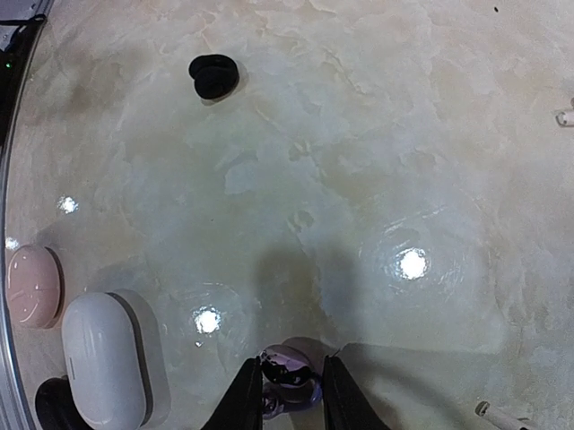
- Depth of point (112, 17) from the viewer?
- It's about 18.8 cm away.
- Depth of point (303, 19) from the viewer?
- It's about 13.7 cm away.
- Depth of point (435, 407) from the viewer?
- It's about 8.7 cm away.
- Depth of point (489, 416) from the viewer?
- It's about 7.8 cm away.
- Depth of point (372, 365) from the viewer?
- It's about 9.6 cm away.
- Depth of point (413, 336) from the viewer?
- It's about 9.5 cm away.
